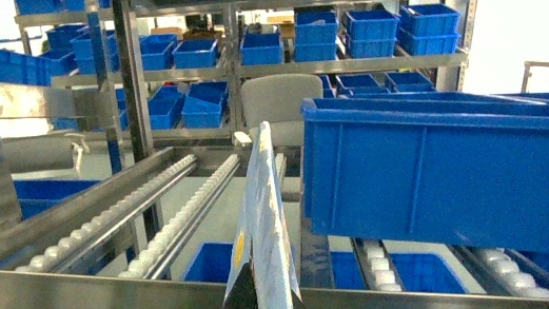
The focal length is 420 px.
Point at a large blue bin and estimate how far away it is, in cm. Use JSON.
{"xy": [422, 170], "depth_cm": 53.9}
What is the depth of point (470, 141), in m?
0.518
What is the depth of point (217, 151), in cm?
136.7
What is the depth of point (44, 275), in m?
0.523
